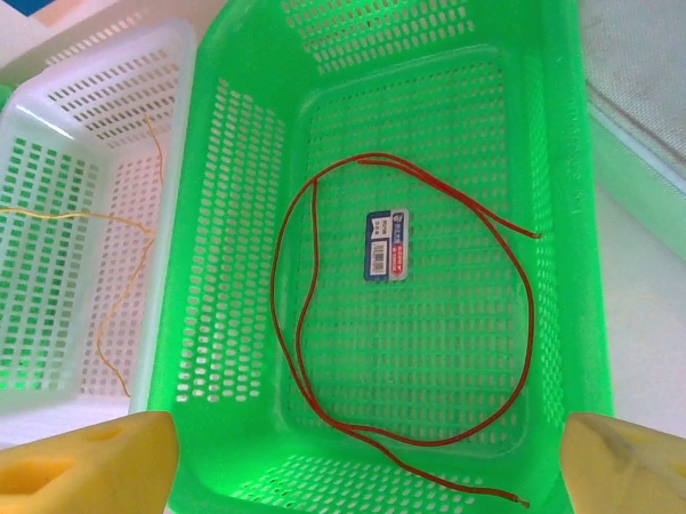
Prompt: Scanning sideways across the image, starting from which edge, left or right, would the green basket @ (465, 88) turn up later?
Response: left

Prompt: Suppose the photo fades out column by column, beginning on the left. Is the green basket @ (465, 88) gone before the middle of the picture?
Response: no

